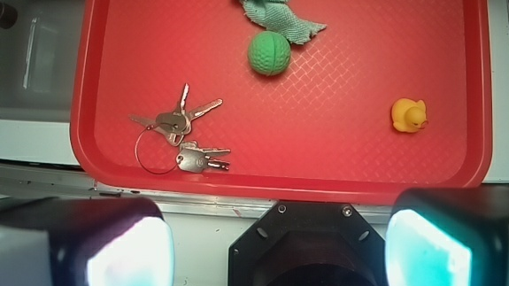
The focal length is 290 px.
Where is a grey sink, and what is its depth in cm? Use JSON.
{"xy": [35, 53], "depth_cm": 32.4}
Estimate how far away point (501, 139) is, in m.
0.302
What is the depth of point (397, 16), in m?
0.310
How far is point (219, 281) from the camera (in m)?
0.292
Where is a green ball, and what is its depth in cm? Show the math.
Location: (270, 53)
Endpoints: (269, 31), (269, 75)
Size in the image = 75 − 31 = 44 px
Real size ≈ 4.3 cm
Distance from the camera = focal length × real size ÷ size in the image = 290 × 4.3 ÷ 44 = 28.3 cm
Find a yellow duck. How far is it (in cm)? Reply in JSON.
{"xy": [409, 116], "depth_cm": 28.5}
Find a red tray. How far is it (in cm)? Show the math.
Location: (372, 27)
Endpoints: (81, 42), (489, 60)
Size in the image = √((489 − 81)² + (60 − 42)²) = 408 px
Real size ≈ 42.7 cm
Distance from the camera = focal length × real size ÷ size in the image = 290 × 42.7 ÷ 408 = 30.4 cm
